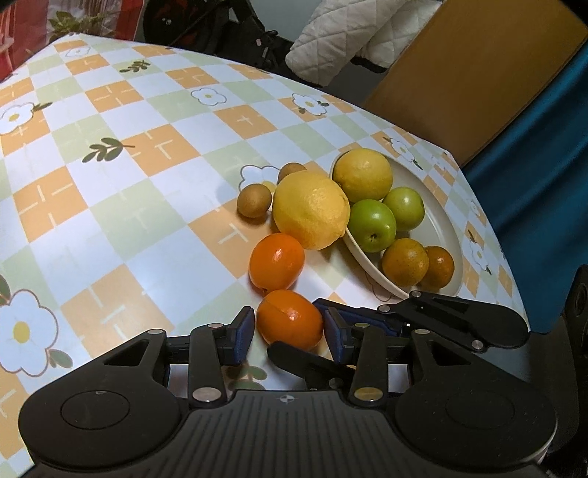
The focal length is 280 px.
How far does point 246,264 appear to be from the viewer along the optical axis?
0.197 m

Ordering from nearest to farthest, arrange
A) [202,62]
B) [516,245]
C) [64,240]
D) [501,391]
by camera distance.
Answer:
[501,391], [64,240], [202,62], [516,245]

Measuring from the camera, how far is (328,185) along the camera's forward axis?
189 mm

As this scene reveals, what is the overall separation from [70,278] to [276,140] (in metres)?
0.241

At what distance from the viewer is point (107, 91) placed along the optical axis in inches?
8.68

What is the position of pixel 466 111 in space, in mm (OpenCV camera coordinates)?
(443, -340, 509)

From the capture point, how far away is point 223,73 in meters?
0.324

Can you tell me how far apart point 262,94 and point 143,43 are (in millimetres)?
228

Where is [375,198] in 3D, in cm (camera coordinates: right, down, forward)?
(8.4, -4.8, 24.9)

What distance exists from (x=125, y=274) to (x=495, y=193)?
0.776m

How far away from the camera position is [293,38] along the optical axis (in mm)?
1009

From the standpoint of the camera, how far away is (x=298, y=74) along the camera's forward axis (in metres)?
0.698

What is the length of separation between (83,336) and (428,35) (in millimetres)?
754

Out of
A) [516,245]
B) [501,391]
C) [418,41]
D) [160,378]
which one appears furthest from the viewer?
[516,245]

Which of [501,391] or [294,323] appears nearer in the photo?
[501,391]

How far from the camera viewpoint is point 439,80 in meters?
0.487

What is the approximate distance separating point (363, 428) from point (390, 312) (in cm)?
11.6

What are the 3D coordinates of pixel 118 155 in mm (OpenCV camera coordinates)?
(-143, -80, 193)

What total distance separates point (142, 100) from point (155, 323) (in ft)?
0.768

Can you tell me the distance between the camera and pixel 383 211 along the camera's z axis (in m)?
0.220

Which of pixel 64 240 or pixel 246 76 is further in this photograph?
pixel 246 76

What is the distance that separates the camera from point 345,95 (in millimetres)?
1056
